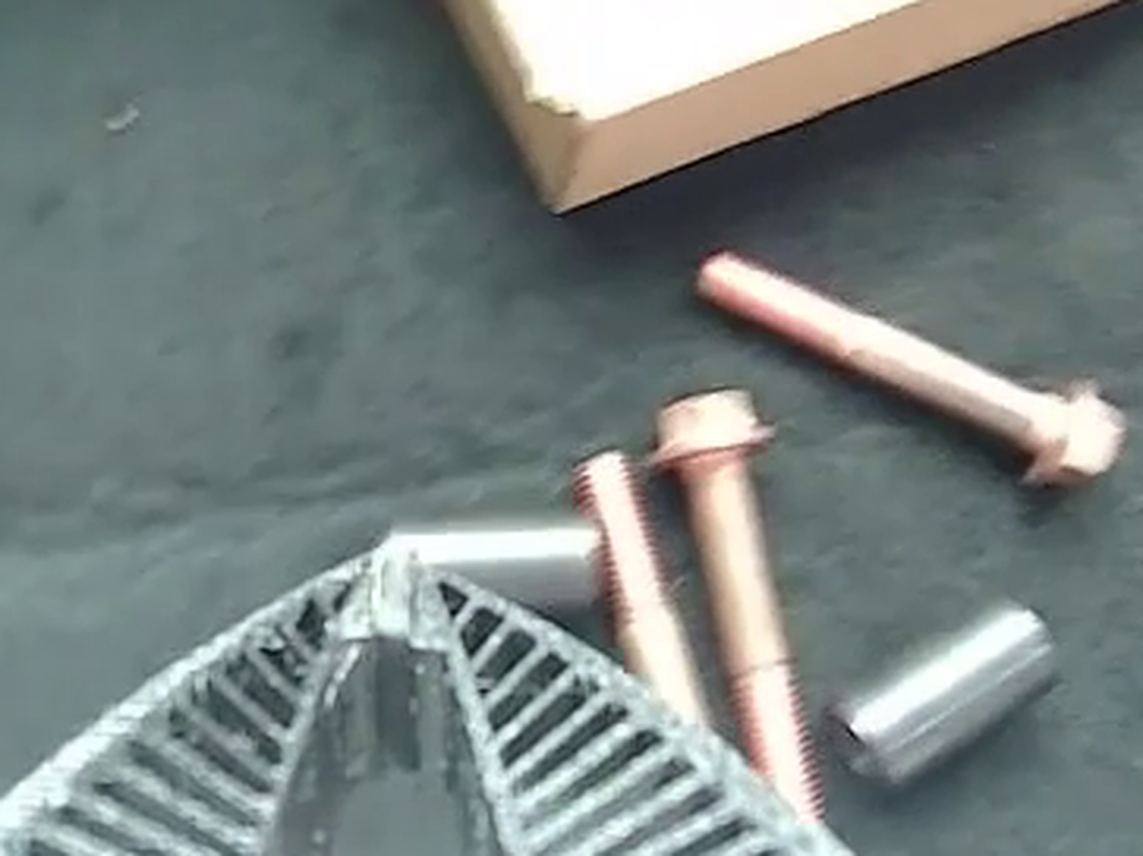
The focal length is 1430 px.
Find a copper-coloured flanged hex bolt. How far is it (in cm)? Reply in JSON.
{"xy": [1069, 432], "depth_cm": 23.3}
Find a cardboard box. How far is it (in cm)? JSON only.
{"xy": [650, 7], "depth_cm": 25.7}
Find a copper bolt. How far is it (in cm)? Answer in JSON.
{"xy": [606, 489], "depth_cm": 23.1}
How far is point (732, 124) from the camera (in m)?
0.240
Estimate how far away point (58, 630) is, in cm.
22.1
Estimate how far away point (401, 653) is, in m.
0.127
